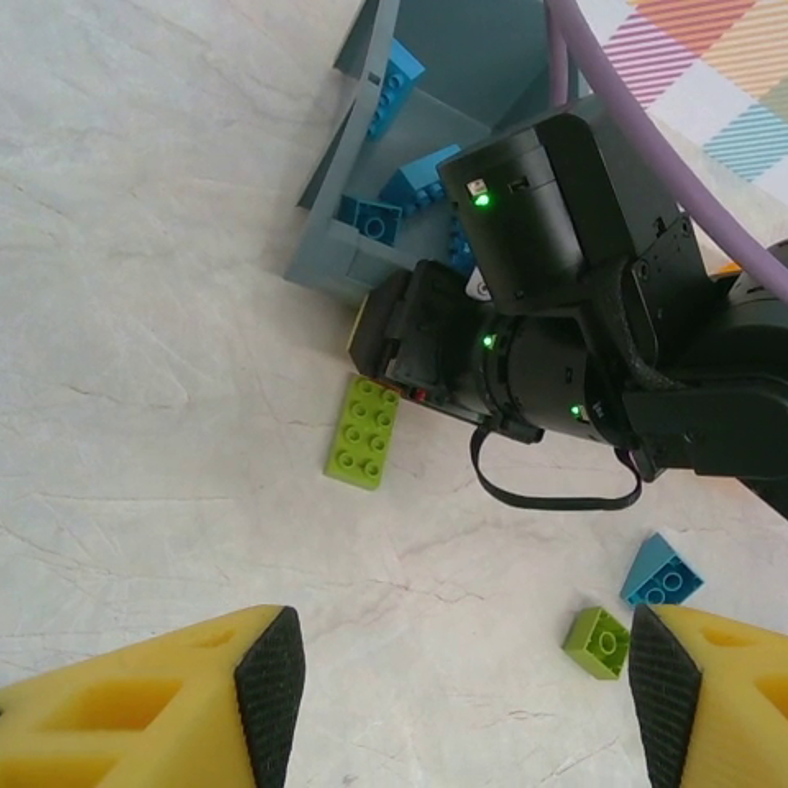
Operator: If this image were projected onto a thin translucent screen, which side of the lime green brick at (360, 450) would the blue lego at (662, 578) seem to be on, left or right, to someone standing beside the projector?
1) left
2) right
Robot: 2)
Operator: To set a cup down right next to the blue lego at (662, 578), which side of the image should it go on, left or right?
1) left
2) right
Robot: 2)
